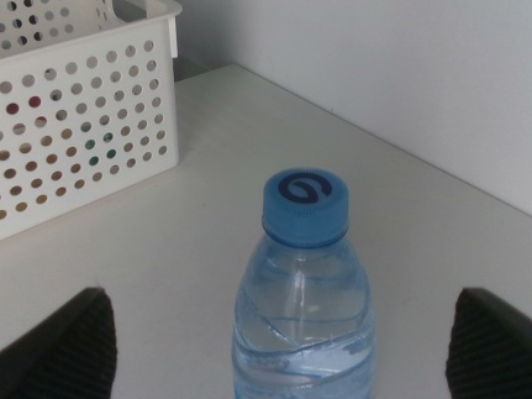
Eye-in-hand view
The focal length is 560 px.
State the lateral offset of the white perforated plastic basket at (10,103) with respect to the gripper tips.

17.5 cm left

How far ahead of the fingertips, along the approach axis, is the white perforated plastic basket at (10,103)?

27.7 cm

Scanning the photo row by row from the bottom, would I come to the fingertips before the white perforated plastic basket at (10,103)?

yes

